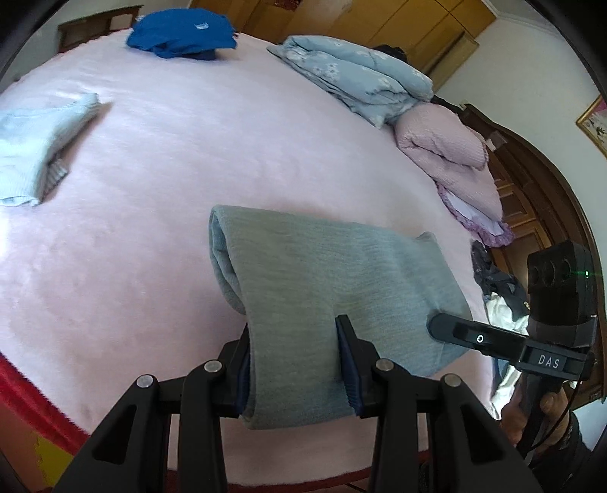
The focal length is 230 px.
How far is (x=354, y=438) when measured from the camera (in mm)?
192

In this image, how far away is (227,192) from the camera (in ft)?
0.86

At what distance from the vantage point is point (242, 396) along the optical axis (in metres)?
0.07

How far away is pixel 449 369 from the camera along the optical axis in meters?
0.32

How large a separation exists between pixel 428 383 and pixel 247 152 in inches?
13.37

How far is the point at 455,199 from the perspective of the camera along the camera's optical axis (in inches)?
28.77

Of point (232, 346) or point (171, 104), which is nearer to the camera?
point (232, 346)

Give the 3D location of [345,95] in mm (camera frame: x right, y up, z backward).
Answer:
(172, 584, -665)

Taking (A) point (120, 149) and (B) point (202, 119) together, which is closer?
(A) point (120, 149)

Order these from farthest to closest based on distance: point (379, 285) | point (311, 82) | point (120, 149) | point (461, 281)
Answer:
point (311, 82) → point (461, 281) → point (120, 149) → point (379, 285)

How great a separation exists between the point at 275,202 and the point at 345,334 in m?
0.23

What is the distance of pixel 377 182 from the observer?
464 millimetres

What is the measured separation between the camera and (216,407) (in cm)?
6.2

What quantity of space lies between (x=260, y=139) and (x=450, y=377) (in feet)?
1.26

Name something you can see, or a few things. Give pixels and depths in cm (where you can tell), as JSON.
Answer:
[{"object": "folded grey garment", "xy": [304, 287], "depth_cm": 11.0}, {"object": "folded pale striped garment", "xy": [33, 144]}, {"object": "pink bed", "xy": [159, 181], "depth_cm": 22.3}, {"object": "blue garment", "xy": [182, 33]}]

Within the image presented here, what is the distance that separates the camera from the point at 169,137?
0.839ft

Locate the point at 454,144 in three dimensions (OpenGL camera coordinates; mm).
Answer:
(574, 420, -631)

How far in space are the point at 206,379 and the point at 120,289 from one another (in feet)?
0.52
